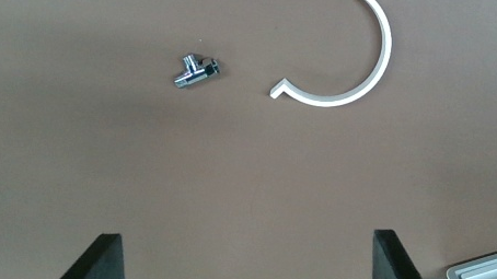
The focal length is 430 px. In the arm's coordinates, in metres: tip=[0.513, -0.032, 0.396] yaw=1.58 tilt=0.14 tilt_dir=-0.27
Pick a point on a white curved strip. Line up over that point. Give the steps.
White curved strip: pixel (285, 86)
Spot straight below the gripper: (280, 61)
Offset right in the picture ≈ 0.006 m
Offset up in the picture ≈ -0.031 m
Picture right, in the arm's axes = (cos(yaw), sin(yaw)) = (cos(1.58), sin(1.58)) = (-0.009, 1.000)
Picture up, in the arm's axes = (-sin(yaw), cos(yaw)) = (-1.000, -0.009)
Move = offset right × picture right + offset up × picture up = 0.006 × (-0.009, 1.000) + (-0.031) × (-1.000, -0.009) = (0.031, 0.006) m
New position = tip + move = (0.513, -0.032) + (0.031, 0.006) = (0.544, -0.026) m
Length of the move = √(0.031² + 0.006²) = 0.032 m
Already lined up (within 0.02 m)? 0.032 ≥ 0.02, so no
